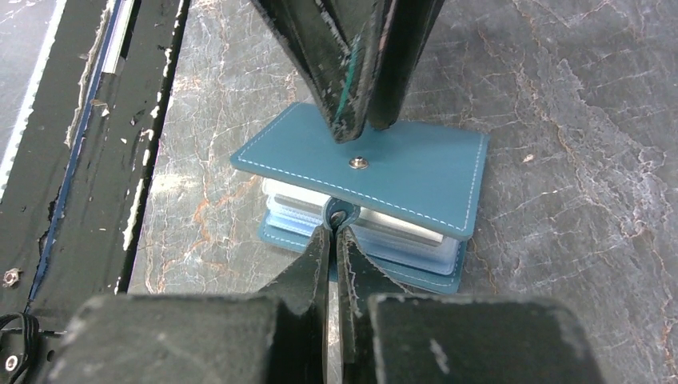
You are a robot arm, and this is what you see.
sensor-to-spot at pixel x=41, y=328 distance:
208 mm
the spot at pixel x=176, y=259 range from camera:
204 mm
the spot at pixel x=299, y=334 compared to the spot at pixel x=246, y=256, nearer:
The spot at pixel x=299, y=334
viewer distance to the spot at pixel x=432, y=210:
129 mm
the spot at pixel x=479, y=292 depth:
163 mm
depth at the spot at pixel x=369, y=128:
172 mm
